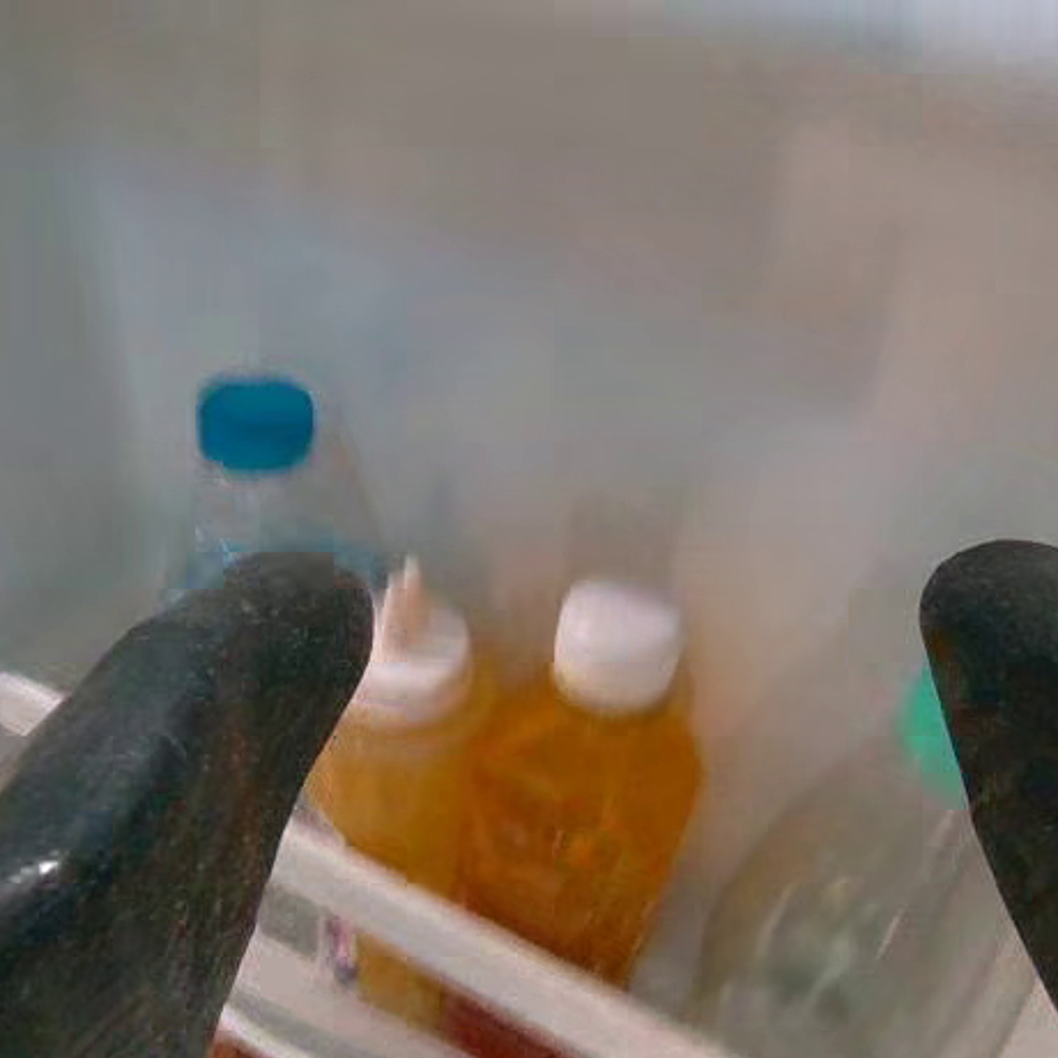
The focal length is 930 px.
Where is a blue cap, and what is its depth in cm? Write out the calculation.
Pixel: (256, 419)
Endpoints: (198, 424), (313, 424)
Size in pixels = 313 - 198 = 115 px
Actual size ~ 3.0 cm
Depth = focal length * actual size / size in pixels = 930 * 3.0 / 115 = 24.3 cm
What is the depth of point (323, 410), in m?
0.261
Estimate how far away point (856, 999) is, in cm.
23.5
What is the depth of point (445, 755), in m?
0.246
